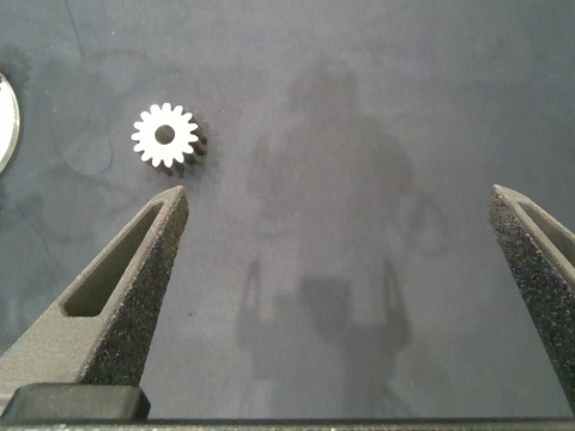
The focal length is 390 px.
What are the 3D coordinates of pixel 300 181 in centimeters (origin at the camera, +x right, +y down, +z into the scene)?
(1.0, -2.8, 31.6)

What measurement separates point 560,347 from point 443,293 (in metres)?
0.223

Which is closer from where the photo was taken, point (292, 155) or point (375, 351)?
point (375, 351)

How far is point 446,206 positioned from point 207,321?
8.25 inches

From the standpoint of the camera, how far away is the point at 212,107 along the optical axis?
32.9cm

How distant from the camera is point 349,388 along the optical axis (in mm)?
291

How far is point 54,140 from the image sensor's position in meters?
0.329

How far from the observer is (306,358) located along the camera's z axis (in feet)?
0.970

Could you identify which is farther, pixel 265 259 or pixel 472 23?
pixel 472 23

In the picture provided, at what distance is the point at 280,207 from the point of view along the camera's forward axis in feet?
1.029

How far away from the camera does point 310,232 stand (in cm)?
31.0

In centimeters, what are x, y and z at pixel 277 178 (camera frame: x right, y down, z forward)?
(-0.8, -3.0, 31.7)

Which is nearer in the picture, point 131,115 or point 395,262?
point 395,262

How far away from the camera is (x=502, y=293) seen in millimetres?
297

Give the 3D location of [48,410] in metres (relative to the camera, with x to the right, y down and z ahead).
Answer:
(-0.037, 0.030, 0.061)

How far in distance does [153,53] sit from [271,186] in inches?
6.14

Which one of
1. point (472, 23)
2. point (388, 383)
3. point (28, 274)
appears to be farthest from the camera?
point (472, 23)

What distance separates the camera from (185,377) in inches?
11.68

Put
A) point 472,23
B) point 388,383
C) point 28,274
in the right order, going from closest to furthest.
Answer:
1. point 388,383
2. point 28,274
3. point 472,23

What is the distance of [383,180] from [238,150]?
0.397ft

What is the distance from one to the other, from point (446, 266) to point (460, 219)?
1.56 inches

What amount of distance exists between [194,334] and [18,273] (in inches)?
5.87

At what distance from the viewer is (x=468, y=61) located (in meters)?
0.327
